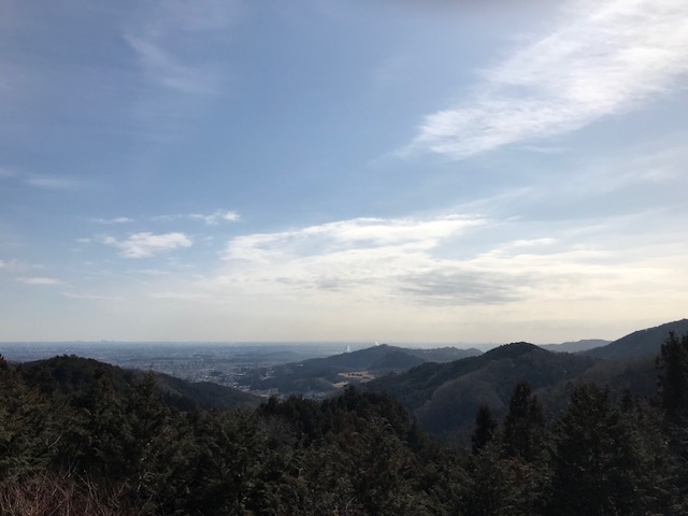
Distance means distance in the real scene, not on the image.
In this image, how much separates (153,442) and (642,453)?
15.3m

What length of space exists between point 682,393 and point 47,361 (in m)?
79.0

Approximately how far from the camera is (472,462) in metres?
15.9

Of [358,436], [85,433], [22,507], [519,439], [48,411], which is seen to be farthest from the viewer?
[519,439]

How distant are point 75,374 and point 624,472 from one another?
77.1 meters

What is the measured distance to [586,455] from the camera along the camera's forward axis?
15297mm

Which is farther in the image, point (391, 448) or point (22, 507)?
point (391, 448)

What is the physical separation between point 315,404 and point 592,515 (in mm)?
47470

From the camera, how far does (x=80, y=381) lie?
73.7 meters

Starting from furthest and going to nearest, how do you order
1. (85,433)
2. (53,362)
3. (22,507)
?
(53,362)
(85,433)
(22,507)

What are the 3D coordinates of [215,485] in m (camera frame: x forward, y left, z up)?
(15.34, 3.82, -6.76)

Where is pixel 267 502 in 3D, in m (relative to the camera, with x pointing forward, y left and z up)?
(15.15, 2.26, -7.18)

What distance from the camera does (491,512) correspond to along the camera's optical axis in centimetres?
1364

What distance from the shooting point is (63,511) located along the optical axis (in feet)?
21.5

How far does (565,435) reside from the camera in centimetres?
1592

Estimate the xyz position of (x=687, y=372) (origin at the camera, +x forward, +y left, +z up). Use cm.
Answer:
(3128, -2082, -694)

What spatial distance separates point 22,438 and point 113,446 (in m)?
3.40

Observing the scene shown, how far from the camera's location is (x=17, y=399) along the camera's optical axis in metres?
23.8

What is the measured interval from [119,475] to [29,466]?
3.33m

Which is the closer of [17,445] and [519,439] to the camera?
[17,445]

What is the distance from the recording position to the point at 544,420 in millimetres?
45781

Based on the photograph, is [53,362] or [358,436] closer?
[358,436]

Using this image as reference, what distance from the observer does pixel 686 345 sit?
3897cm
